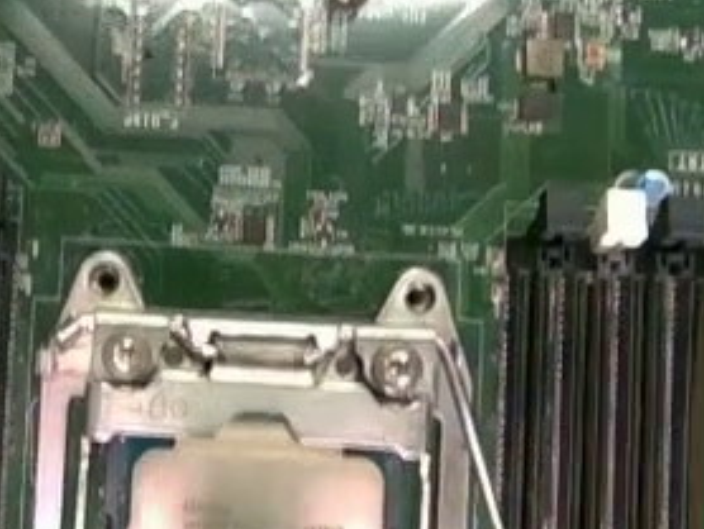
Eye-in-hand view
Point 434,403 is how far from the camera (cm)? Digits only. 18.0
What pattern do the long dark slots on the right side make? Parallel vertical stripes
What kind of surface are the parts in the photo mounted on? They are mounted on a green circuit board.
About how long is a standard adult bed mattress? A standard adult mattress is about 1.9 to 2 metres long.
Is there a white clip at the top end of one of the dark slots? Yes, a white clip sits at the top of one of the slots.
